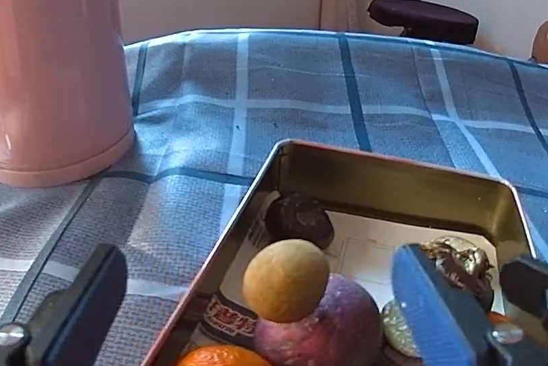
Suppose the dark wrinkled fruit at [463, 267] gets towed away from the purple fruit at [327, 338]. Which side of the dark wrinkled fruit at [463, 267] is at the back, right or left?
left
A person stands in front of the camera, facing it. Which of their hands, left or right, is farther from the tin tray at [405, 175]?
right
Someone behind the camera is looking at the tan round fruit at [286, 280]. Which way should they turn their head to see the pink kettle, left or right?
left
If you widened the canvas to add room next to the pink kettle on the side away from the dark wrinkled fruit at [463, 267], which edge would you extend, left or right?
left
